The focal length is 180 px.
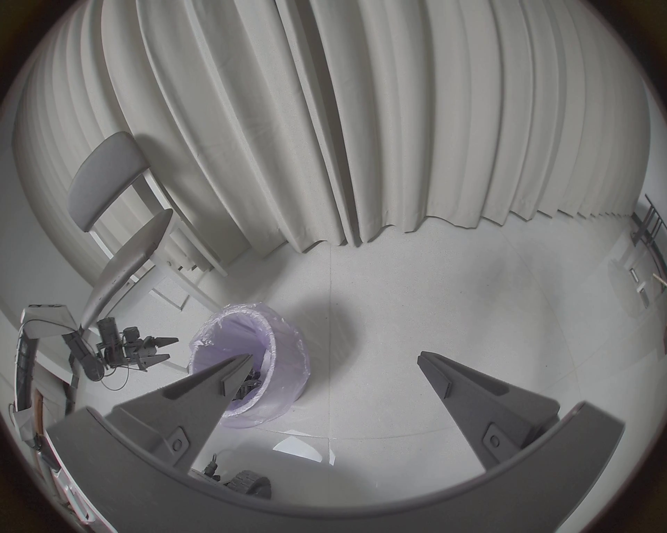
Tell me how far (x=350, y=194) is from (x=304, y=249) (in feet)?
1.034

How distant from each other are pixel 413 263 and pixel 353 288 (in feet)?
0.788

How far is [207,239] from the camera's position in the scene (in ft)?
2.418

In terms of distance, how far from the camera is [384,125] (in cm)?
44.6

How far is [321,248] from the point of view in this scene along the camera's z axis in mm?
792

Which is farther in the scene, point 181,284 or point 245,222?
point 245,222

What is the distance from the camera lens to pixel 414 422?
33.0 centimetres

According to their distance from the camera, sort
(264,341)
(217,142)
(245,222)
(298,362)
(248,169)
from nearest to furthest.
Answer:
(298,362)
(264,341)
(217,142)
(248,169)
(245,222)

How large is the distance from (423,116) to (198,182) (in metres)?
0.842

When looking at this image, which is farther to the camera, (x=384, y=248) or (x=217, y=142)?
(x=384, y=248)

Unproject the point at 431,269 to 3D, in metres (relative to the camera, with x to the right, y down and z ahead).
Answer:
(0.352, 0.006, 0.593)

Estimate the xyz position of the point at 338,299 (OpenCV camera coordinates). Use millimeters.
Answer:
(21, 111, 612)

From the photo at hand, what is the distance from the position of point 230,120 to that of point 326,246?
615mm

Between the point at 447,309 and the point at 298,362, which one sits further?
the point at 447,309

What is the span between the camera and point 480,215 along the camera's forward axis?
0.618 m

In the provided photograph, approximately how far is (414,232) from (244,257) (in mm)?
839

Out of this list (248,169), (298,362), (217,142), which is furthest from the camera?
(248,169)

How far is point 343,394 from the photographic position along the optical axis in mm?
419

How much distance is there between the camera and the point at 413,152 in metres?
0.474

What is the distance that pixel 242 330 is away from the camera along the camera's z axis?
399mm

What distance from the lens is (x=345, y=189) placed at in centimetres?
56.9

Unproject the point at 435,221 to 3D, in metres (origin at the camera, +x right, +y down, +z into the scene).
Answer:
(0.462, -0.206, 0.728)

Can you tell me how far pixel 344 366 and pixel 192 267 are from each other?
108.8 centimetres
